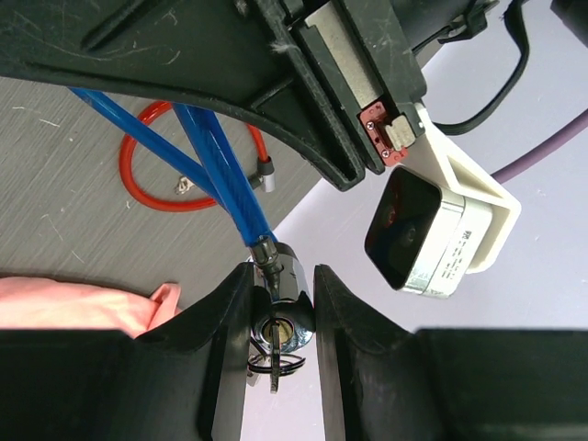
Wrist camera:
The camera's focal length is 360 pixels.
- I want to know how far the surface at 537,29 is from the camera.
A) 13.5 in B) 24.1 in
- B
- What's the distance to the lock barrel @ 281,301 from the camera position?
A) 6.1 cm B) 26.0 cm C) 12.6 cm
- C
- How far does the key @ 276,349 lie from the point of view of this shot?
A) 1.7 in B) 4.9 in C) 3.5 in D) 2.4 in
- B
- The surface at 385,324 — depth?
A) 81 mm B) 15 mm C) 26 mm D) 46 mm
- A
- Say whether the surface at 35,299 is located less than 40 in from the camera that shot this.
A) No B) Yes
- B
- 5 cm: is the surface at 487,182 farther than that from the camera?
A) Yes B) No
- A
